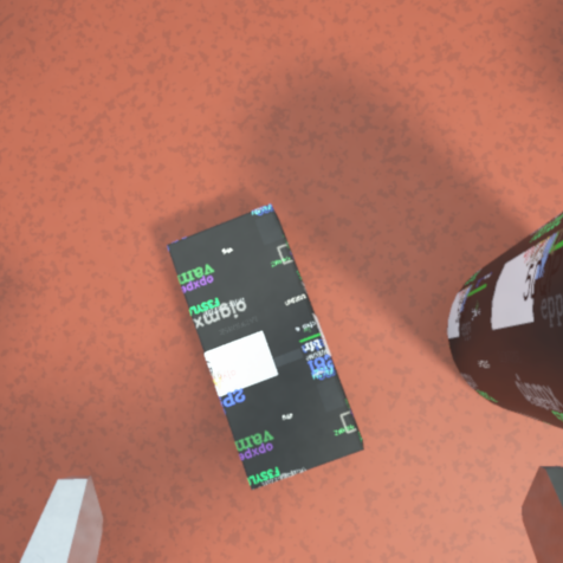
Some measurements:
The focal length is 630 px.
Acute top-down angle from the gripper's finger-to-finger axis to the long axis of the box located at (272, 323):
71 deg
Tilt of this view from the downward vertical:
9 deg
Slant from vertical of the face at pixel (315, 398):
90 deg
